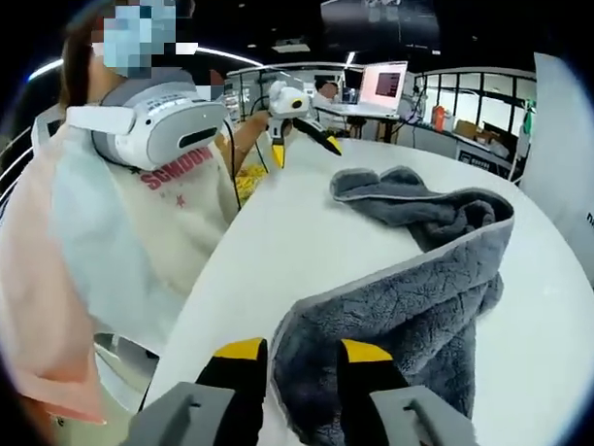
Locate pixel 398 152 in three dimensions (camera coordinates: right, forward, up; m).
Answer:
(0.375, 0.670, 0.274)

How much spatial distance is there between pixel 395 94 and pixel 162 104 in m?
0.80

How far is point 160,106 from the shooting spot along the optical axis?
5.90 inches

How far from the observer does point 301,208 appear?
1.095 ft

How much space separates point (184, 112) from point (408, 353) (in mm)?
285

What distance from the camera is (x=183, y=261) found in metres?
0.25

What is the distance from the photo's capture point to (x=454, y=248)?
5.54 inches

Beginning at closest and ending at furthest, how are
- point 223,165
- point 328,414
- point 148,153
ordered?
1. point 328,414
2. point 148,153
3. point 223,165

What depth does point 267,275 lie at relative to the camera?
0.723 ft

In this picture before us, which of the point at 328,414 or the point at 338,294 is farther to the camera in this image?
the point at 338,294

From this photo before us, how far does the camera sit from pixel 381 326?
0.12m

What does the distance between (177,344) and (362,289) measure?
17.9 cm

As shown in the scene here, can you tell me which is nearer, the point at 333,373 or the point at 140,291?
the point at 333,373

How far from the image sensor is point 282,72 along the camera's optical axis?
17.163ft

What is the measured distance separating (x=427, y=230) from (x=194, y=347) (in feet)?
1.05

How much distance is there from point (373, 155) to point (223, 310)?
0.60m

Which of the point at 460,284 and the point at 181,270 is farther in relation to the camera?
the point at 181,270

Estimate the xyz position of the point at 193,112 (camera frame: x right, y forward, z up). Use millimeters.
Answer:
(-112, 180, 124)

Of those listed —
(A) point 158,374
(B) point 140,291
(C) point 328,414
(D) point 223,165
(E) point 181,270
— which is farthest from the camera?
(D) point 223,165

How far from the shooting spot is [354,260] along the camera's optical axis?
23.5 centimetres

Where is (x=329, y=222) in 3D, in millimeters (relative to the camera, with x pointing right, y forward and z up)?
(48, 300, 2)

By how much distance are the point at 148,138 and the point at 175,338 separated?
7.77 inches

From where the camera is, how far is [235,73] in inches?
201.16
